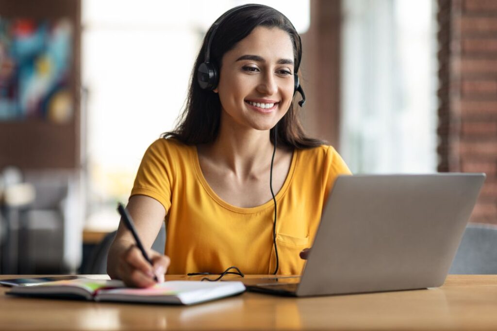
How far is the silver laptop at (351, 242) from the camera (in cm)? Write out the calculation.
Edge pixels: (247, 289), (485, 176)
Actual size ~ 39.5 cm
Size in the image = sqrt((485 - 247)**2 + (289 - 176)**2) = 263 px
Focal length ~ 1220 px
Distance = focal length * actual size / size in the image = 1220 * 39.5 / 263 = 183.2 cm
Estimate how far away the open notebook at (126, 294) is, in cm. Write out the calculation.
Edge pixels: (10, 289), (241, 293)
Actual size ~ 34.3 cm
Size in the image = sqrt((241 - 10)**2 + (293 - 289)**2) = 231 px
Distance = focal length * actual size / size in the image = 1220 * 34.3 / 231 = 181.2 cm
